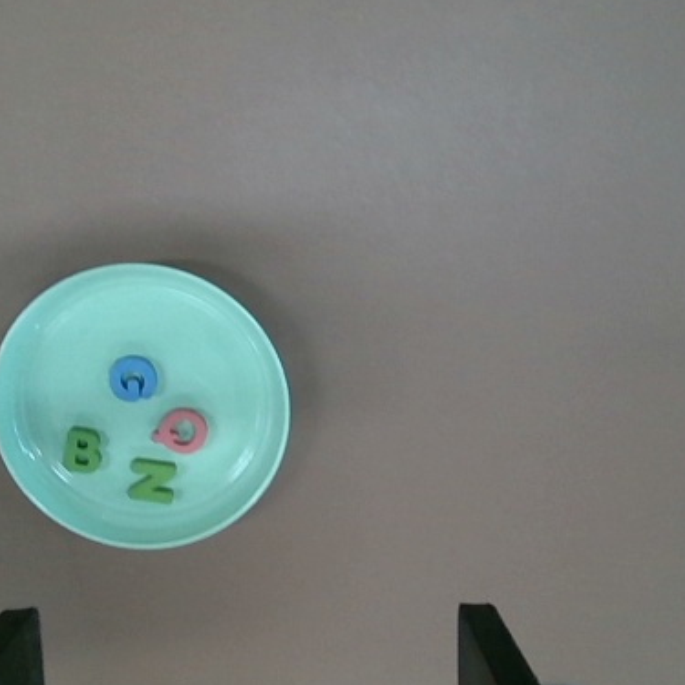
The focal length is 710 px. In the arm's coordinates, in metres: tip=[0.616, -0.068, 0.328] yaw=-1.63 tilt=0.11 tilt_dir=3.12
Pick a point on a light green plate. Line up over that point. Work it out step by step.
Light green plate: at (106, 490)
Going straight down, the gripper lands at: (272, 349)
Gap right in the picture ≈ -0.121 m
Gap up in the picture ≈ -0.104 m
Picture right, in the arm's axes = (cos(yaw), sin(yaw)) = (cos(-1.63), sin(-1.63)) = (-0.059, -0.998)
Picture up, in the arm's axes = (-sin(yaw), cos(yaw)) = (0.998, -0.059)
Move = gap right × picture right + gap up × picture up = -0.121 × (-0.059, -0.998) + (-0.104) × (0.998, -0.059) = (-0.097, 0.127) m
New position = tip + move = (0.616, -0.068) + (-0.097, 0.127) = (0.519, 0.059) m
Length of the move = √((-0.097)² + 0.127²) = 0.160 m
Lined up already (within 0.02 m)? 0.160 ≥ 0.02, so no
